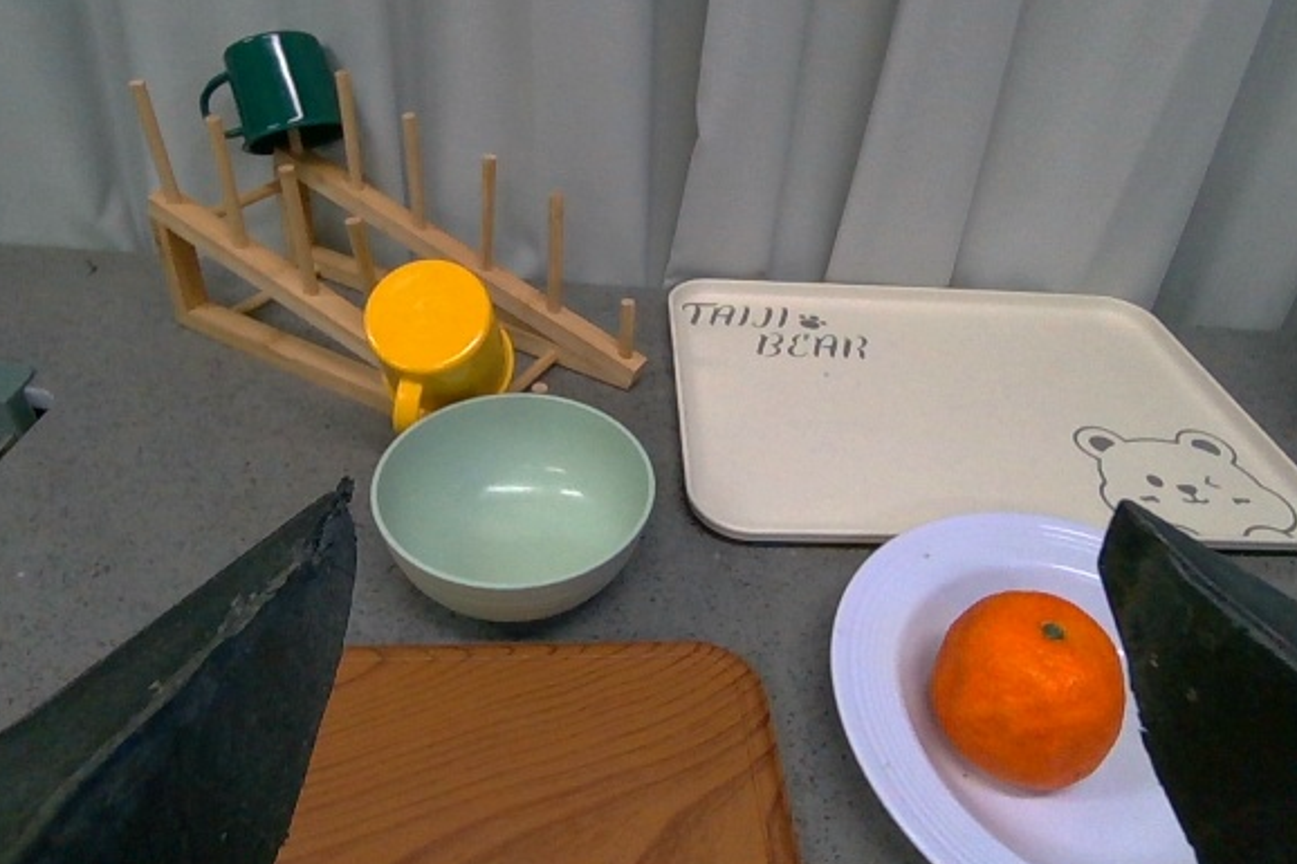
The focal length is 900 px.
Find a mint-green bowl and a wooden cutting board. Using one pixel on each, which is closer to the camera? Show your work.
Mint-green bowl: at (512, 501), depth: about 49.0 cm
Wooden cutting board: at (618, 764), depth: about 36.8 cm
Depths: 36.8 < 49.0
Closer: wooden cutting board
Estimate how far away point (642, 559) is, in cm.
48.2
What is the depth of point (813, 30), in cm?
61.6
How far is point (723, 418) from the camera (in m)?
0.59
